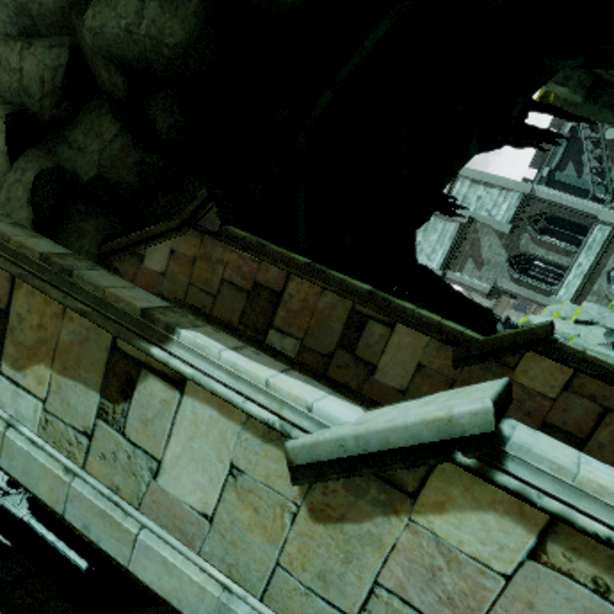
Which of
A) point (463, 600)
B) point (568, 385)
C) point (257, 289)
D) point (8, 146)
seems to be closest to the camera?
point (463, 600)

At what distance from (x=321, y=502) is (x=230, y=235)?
772cm

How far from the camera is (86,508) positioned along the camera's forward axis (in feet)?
15.8

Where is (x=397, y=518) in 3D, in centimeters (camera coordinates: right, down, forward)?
(60, 142, 372)

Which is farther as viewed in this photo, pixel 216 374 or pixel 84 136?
pixel 84 136

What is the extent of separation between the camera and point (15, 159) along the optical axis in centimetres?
1260

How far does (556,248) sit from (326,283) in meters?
41.5

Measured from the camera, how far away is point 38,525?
9253mm

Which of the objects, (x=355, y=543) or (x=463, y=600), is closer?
(x=463, y=600)

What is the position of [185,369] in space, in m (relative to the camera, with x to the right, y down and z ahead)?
(-0.94, 0.49, 4.29)

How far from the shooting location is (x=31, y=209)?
1198 centimetres

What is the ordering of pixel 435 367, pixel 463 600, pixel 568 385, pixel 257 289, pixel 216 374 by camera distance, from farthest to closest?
pixel 257 289 → pixel 435 367 → pixel 568 385 → pixel 216 374 → pixel 463 600

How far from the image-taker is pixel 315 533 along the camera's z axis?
3.97m

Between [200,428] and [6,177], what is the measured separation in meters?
10.6

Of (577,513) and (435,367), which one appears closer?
(577,513)

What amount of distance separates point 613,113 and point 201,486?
29.7 meters

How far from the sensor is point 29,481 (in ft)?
16.8

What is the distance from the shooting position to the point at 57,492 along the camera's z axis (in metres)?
4.97

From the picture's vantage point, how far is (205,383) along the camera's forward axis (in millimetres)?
4203

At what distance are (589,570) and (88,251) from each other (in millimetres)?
11155

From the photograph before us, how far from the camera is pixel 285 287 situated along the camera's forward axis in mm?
10475

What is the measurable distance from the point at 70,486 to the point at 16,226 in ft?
8.85

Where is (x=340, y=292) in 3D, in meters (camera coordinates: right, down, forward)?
(0.54, -0.18, 9.97)
